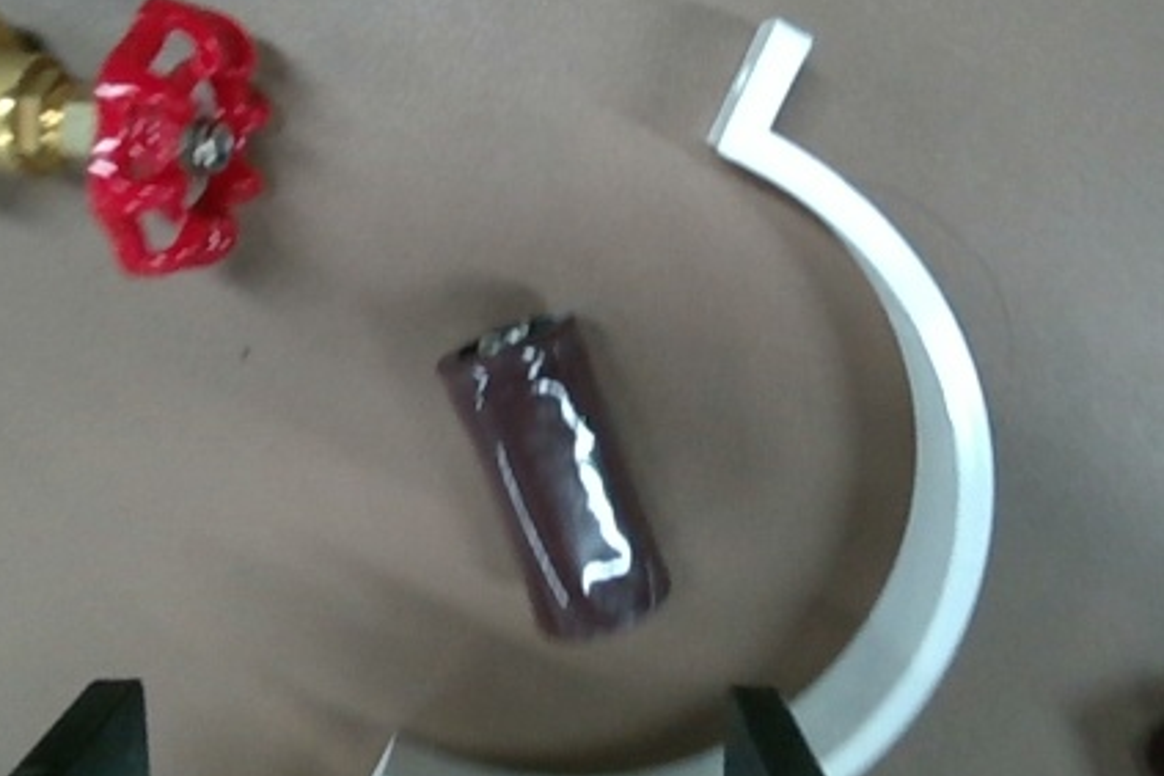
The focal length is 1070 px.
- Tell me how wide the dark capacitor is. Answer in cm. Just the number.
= 2.7
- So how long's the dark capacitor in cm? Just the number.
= 6.5
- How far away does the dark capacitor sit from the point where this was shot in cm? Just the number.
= 21.3
